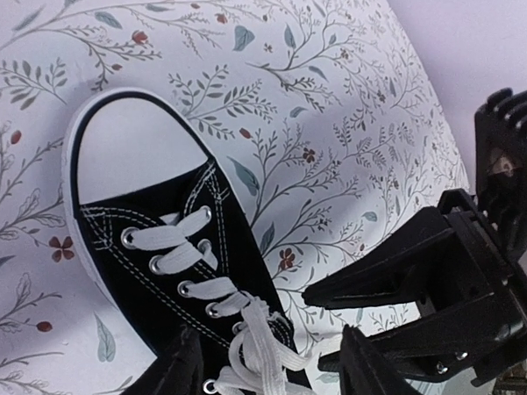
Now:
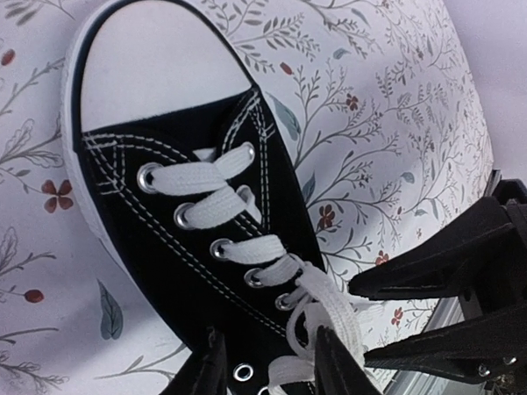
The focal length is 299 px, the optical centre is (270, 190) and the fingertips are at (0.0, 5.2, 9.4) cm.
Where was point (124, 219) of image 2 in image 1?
[113, 267]
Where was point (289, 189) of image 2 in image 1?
[243, 239]
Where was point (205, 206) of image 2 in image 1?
[171, 257]
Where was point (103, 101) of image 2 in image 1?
[93, 182]
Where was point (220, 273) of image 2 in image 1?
[187, 307]
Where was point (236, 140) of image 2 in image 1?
[195, 205]
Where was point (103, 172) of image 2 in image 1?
[96, 234]
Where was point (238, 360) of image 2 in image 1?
[205, 376]
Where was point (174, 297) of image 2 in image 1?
[152, 325]
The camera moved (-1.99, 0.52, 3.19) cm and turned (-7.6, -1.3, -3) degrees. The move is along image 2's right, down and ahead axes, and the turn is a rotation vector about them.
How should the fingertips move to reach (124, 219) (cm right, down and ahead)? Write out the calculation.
Match in image 1: (113, 267)
Lens distortion: too large to triangulate
Depth ≈ 8.6 cm
Right of the camera ≈ -4.5 cm
Down from the camera ≈ 0.9 cm
From the fingertips = (right, down, depth) − fingertips = (-4.5, 0.9, 8.6) − (0.0, 5.2, 9.4) = (-4.5, -4.3, -0.8) cm
Would the fingertips close on that exact spot? no
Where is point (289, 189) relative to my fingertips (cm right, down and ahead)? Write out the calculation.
Match in image 1: (243, 239)
Lens distortion: small
Corrected for the turn = (243, 239) rotated by (7.6, 1.3, 3) degrees = (249, 198)
Disparity in x = 249 − 289 = -40 px
Pixels from centre = 249 − 270 = -21 px
Depth = (focal length × move right − pixels from centre × move ahead) ÷ disparity = (299 × (-1.99) − (-21) × 3.19) ÷ (-40) = (-595.01 − (-66.99)) ÷ (-40) = -528.02 ÷ (-40) = 13.2 cm
Right of the camera = (x − centre x) × depth ÷ focal length = (289 − 270) × 13.2 ÷ 299 = 0.8 cm
Down from the camera = (y − centre y) × depth ÷ focal length = (189 − 190) × 13.2 ÷ 299 = 0.0 cm
From the fingertips = (right, down, depth) − fingertips = (0.8, 0.0, 13.2) − (0.0, 5.2, 9.4) = (0.8, -5.2, 3.8) cm
Would the fingertips close on that exact spot? no
